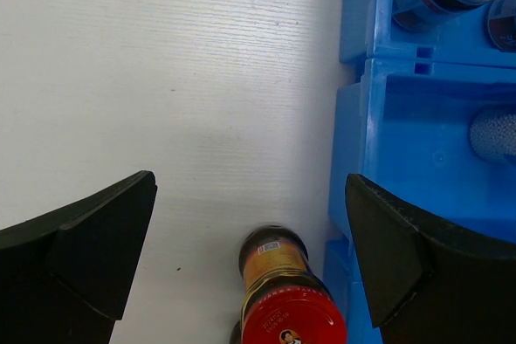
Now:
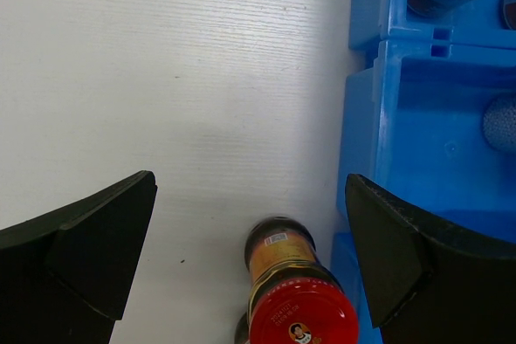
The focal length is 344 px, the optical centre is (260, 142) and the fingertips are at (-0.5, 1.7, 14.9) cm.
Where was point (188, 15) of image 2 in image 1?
[184, 30]
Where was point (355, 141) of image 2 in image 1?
[345, 152]
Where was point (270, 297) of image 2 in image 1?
[261, 304]
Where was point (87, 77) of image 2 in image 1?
[86, 90]
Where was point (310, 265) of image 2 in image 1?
[300, 274]
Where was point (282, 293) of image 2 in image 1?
[273, 301]
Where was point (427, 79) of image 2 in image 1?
[415, 92]
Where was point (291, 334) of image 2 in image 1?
[281, 341]
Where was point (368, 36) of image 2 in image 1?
[358, 51]
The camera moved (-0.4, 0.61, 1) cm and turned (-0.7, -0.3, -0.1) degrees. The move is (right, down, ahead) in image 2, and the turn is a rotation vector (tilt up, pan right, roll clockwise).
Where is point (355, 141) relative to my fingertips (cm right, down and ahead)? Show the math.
Match in image 1: (345, 152)
Lens distortion: small
Corrected for the turn = (345, 152) rotated by (0.7, 0.3, 0.1) degrees = (347, 148)
Parallax in x = 347 - 355 = -8 px, too small to triangulate
Depth ≈ 26.9 cm
Right of the camera = (x - centre x) * depth / focal length = (355 - 260) * 26.9 / 344 = 7.4 cm
Down from the camera = (y - centre y) * depth / focal length = (141 - 142) * 26.9 / 344 = -0.1 cm
Offset = (right, down, depth) - fingertips = (7.4, -0.1, 26.9) - (-0.5, 1.7, 14.9) = (7.9, -1.8, 12.0) cm
If I closed now, would that point be between the fingertips? no
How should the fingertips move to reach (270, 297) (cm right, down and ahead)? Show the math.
Match in image 1: (261, 304)
Lens distortion: small
Corrected for the turn = (261, 304) rotated by (0.7, 0.3, 0.1) degrees = (263, 299)
Parallax in x = 263 - 270 = -7 px, too small to triangulate
Depth ≈ 20.1 cm
Right of the camera = (x - centre x) * depth / focal length = (270 - 260) * 20.1 / 344 = 0.6 cm
Down from the camera = (y - centre y) * depth / focal length = (297 - 142) * 20.1 / 344 = 9.1 cm
Offset = (right, down, depth) - fingertips = (0.6, 9.1, 20.1) - (-0.5, 1.7, 14.9) = (1.1, 7.4, 5.2) cm
If I closed now, would that point be between the fingertips? no
